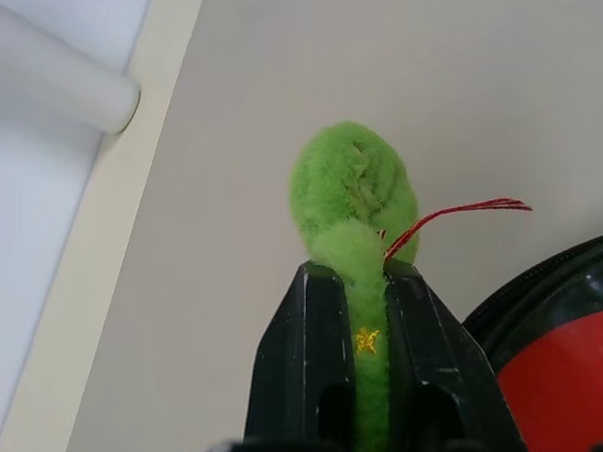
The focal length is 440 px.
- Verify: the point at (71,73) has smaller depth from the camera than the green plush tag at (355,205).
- No.
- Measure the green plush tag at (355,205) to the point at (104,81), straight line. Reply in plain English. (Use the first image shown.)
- Somewhere around 52.5 centimetres.
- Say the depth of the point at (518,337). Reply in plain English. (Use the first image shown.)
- Somewhere near 13.1 centimetres.
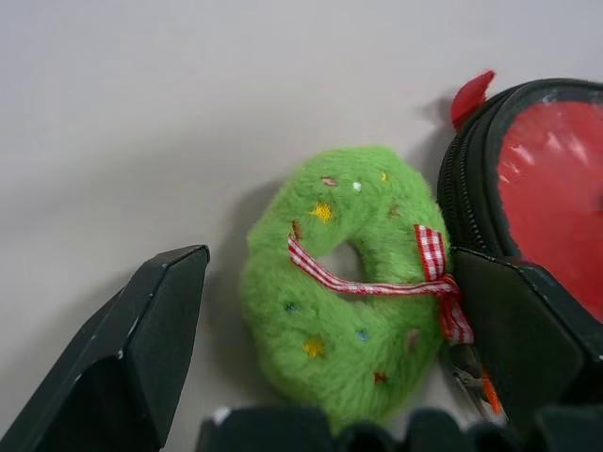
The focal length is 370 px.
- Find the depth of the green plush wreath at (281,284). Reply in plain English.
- I'd say 8.8 centimetres.
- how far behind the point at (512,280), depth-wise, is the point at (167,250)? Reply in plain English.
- Depth difference is 3.1 centimetres.
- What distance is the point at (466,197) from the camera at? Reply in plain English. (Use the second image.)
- 11.6 centimetres or so.
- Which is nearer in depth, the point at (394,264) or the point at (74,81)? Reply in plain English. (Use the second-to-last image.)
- The nearer one is the point at (394,264).
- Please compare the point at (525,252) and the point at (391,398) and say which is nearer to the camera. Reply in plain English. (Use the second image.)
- Looks like the point at (391,398).
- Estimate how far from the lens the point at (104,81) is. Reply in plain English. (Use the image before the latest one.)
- The point at (104,81) sits about 52.7 centimetres away.
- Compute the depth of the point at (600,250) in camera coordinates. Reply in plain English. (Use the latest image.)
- The point at (600,250) sits about 12.6 centimetres away.
